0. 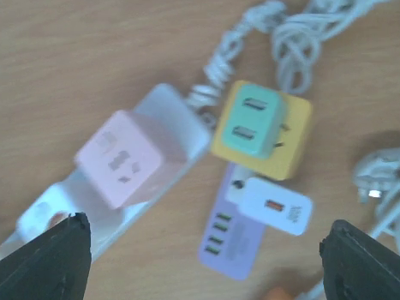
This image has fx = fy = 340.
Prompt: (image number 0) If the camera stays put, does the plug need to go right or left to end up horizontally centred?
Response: right

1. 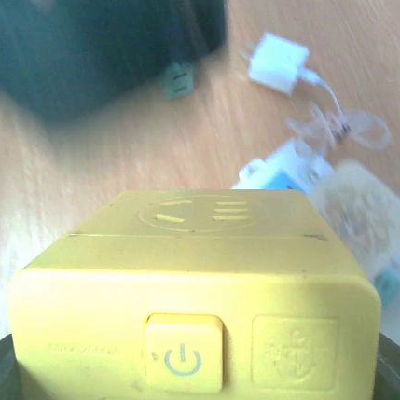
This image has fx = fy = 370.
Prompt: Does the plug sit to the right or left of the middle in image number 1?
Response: right

